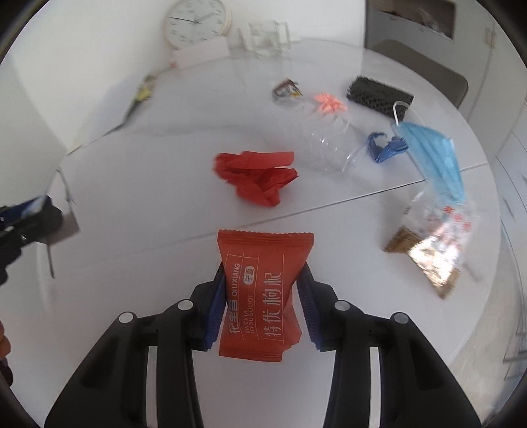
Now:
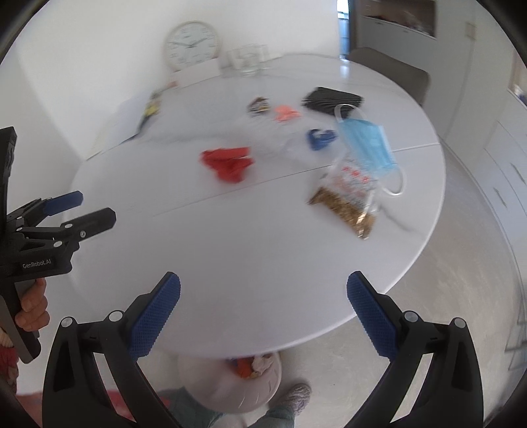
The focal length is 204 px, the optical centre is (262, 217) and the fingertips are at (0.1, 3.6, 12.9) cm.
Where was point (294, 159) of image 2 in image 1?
[353, 175]
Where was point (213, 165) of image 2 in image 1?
[234, 176]
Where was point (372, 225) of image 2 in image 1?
[454, 280]
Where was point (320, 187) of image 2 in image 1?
[402, 229]
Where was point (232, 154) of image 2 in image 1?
[269, 161]
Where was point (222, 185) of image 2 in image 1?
[249, 209]
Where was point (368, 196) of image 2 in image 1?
[464, 247]
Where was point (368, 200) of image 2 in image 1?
[462, 252]
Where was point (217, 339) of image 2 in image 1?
out of view
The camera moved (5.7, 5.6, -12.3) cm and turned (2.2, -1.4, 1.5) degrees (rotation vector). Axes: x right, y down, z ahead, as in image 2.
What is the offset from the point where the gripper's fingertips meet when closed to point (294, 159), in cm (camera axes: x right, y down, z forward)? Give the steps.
In image 1: (353, 175)
Lens distortion: too large to triangulate
Depth by eye ≈ 34.6 cm
Right of the camera ≈ 5.5 cm
Down from the camera ≈ -10.2 cm
Offset = (right, down, depth) − fingertips = (5.5, -10.2, 34.6) − (0.1, 3.6, 12.9) = (5.4, -13.8, 21.7) cm
Between the fingers? no
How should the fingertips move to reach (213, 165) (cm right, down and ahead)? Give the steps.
In image 1: (234, 176)
Lens distortion: too large to triangulate
Depth by eye ≈ 31.7 cm
Right of the camera ≈ -8.1 cm
Down from the camera ≈ -8.4 cm
Offset = (right, down, depth) − fingertips = (-8.1, -8.4, 31.7) − (0.1, 3.6, 12.9) = (-8.2, -12.0, 18.8) cm
Between the fingers? no
